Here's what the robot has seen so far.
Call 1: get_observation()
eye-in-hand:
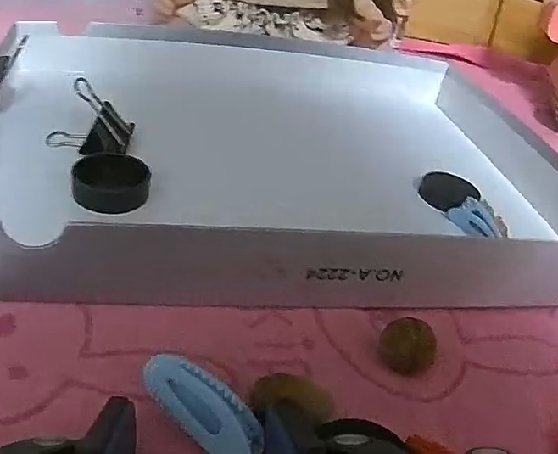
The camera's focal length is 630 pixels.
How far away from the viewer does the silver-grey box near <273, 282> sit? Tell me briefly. Maybe 21.8cm.
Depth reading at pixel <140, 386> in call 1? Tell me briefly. About 18.4cm from the camera.
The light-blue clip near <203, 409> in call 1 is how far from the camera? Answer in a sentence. It's 16.3cm away.
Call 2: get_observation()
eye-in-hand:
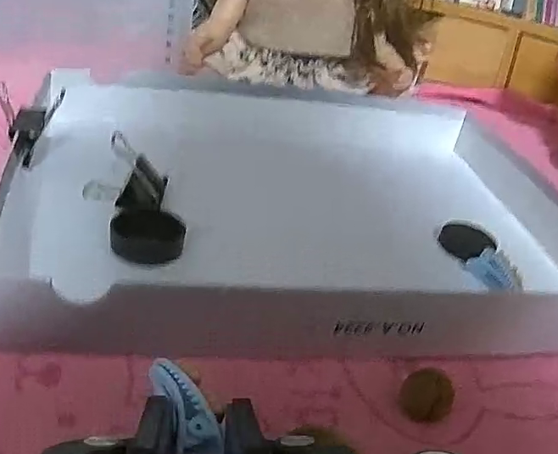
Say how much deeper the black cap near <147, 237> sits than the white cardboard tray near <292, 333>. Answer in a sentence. The black cap near <147, 237> sits 4.2cm further back.
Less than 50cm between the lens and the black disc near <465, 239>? Yep
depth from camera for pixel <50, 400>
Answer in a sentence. Pixel <50, 400> sits about 19.6cm away.
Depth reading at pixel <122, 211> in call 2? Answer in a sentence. Pixel <122, 211> in call 2 sits about 28.4cm away.
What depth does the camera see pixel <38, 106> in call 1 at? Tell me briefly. 32.1cm, roughly.
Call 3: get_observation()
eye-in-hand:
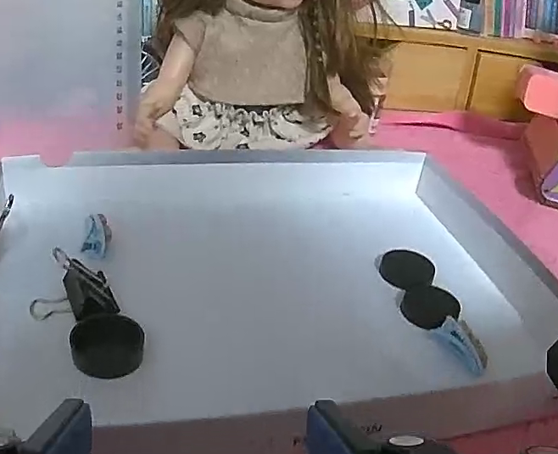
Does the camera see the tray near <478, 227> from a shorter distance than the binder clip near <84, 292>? Nope
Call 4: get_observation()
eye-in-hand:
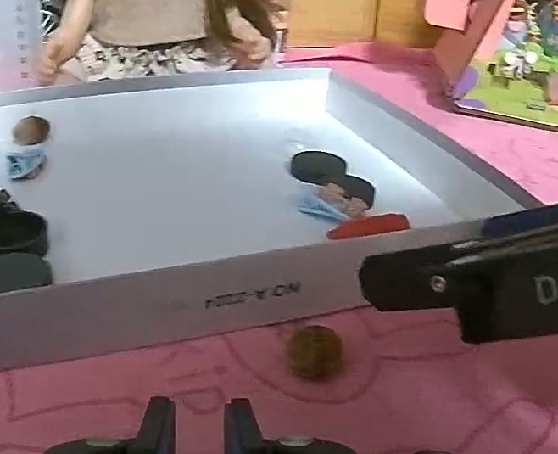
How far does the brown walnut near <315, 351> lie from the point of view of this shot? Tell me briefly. Roughly 21.7cm.
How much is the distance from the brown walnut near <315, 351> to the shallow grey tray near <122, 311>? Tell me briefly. Straight line: 6.8cm.
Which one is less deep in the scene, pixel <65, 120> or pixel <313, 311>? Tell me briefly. pixel <313, 311>
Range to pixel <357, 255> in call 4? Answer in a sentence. I'd say 24.4cm.
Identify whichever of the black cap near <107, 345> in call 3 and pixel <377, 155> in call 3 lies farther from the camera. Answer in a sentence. Pixel <377, 155> in call 3 is further.
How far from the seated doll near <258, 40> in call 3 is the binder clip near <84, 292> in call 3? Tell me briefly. About 25.8cm.
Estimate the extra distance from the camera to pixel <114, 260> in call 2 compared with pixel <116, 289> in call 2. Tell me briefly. Roughly 6.5cm.
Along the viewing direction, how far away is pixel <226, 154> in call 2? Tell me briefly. Estimated at 37.8cm.
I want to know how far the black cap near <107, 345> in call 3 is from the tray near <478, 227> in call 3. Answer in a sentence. They're about 24.6cm apart.
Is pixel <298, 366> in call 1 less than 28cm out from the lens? Yep
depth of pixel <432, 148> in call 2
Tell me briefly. Somewhere near 45.5cm.
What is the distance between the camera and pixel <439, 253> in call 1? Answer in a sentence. I'd estimate 22.7cm.
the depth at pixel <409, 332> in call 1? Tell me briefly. Estimated at 20.9cm.
